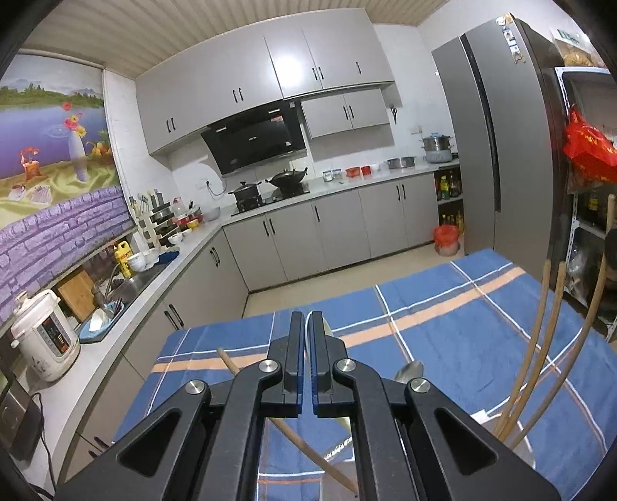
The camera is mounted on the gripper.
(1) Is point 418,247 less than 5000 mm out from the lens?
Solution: yep
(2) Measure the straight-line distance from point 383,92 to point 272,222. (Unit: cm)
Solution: around 188.4 cm
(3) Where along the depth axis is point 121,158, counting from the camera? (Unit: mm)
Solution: around 1372 mm
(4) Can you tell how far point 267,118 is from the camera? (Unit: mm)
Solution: around 1913 mm
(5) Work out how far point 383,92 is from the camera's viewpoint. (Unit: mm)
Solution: around 2034 mm
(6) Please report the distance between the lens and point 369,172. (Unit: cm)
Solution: around 218.1 cm
